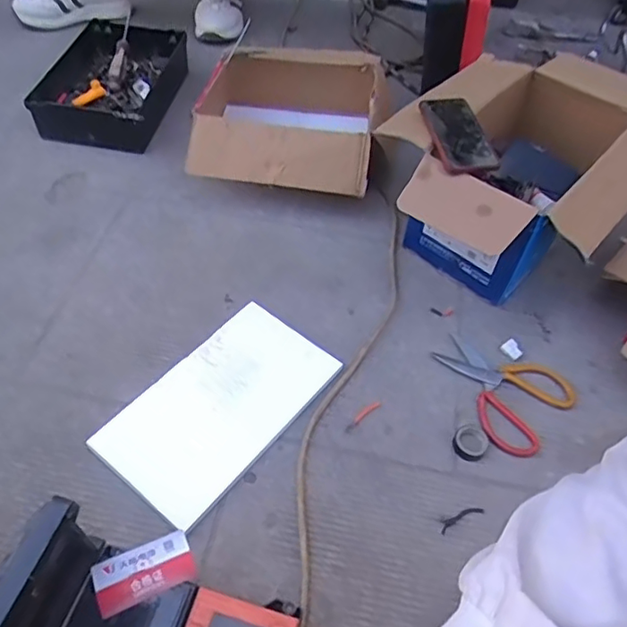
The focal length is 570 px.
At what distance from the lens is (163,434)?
30.96 inches

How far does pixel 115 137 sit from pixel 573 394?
94.5 centimetres

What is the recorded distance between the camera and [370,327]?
90.2 centimetres

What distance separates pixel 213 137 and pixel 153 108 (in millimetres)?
274

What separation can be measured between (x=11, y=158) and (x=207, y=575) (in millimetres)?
862

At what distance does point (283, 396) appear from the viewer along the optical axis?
82.9 centimetres

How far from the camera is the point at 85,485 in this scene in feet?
2.383

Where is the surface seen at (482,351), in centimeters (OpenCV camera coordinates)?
(26.1, 5.8, 89.1)

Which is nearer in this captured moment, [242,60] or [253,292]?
[253,292]

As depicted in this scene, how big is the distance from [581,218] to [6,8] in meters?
1.426

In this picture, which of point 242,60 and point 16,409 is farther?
point 242,60

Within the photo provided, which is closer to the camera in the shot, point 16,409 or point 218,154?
point 16,409

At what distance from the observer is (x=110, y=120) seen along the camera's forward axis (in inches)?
42.95

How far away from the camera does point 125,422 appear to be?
770 mm

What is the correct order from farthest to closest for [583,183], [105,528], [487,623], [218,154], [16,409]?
[218,154], [583,183], [16,409], [105,528], [487,623]

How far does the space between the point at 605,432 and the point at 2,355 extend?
2.877 feet

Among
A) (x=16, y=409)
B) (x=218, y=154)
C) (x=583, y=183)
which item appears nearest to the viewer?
(x=16, y=409)

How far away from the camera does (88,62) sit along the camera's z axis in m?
1.280

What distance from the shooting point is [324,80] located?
1.119 metres

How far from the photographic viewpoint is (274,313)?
893mm

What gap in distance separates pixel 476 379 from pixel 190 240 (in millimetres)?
526

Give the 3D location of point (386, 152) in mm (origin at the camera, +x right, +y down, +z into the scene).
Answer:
(132, -289, 1027)

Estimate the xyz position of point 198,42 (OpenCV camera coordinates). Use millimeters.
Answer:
(-274, -644, 1348)
